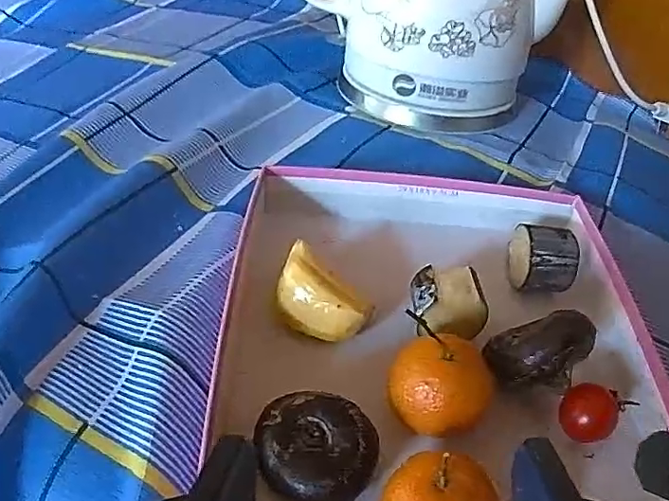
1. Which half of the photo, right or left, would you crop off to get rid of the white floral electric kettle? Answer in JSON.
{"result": "right"}
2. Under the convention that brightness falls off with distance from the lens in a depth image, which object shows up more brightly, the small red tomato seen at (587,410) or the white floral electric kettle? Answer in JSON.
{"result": "the small red tomato"}
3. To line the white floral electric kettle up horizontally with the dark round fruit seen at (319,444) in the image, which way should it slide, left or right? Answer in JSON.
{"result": "left"}
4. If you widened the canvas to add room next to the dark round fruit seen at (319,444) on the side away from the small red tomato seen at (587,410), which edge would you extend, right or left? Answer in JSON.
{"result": "left"}
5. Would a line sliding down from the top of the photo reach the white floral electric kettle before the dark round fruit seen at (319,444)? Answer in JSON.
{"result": "yes"}
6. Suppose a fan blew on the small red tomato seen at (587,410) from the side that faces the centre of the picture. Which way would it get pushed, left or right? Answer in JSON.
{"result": "right"}
